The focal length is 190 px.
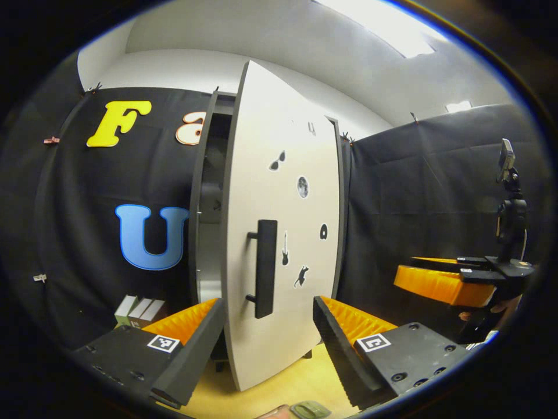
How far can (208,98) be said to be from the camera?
0.870m

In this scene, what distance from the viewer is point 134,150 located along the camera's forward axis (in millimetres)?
645

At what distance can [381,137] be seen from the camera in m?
1.191

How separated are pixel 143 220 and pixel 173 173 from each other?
286 mm

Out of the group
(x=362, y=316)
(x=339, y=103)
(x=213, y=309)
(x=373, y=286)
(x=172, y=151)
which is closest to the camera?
(x=362, y=316)

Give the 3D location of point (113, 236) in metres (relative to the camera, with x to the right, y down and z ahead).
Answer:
(-0.728, 0.134, 0.570)

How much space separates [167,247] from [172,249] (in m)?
0.026

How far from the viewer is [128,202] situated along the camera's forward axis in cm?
62.6

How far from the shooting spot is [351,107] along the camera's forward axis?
1680 mm

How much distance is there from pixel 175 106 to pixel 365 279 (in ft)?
5.477

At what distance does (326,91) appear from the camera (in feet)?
5.026

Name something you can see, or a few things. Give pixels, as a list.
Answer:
- white cabinet door [281,233]
- light wooden table [299,378]

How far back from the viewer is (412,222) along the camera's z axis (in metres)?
0.898

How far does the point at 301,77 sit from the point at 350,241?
1792 mm

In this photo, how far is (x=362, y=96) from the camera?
5.460 ft

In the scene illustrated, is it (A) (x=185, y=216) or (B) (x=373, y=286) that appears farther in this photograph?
(B) (x=373, y=286)

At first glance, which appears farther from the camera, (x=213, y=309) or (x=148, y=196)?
(x=148, y=196)

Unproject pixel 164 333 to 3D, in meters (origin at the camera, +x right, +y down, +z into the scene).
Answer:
(-0.069, 0.087, 0.073)
